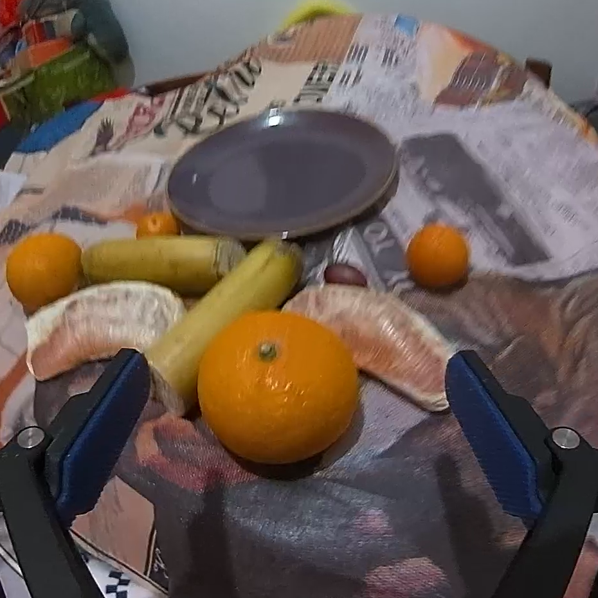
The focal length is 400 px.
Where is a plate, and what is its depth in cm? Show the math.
Position in the image: (283, 173)
Opposite edges: (168, 182), (397, 165)
Span in pixels = √((397 − 168)² + (182 − 165)²) = 230 px
Actual span ≈ 19.4 cm
Distance from the camera = focal length × actual span ÷ span in pixels = 400 × 19.4 ÷ 230 = 33.7 cm
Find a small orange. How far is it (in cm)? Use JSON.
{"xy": [276, 374], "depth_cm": 14.1}
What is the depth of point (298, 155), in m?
0.354
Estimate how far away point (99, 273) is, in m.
0.243
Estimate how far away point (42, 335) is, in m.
0.214
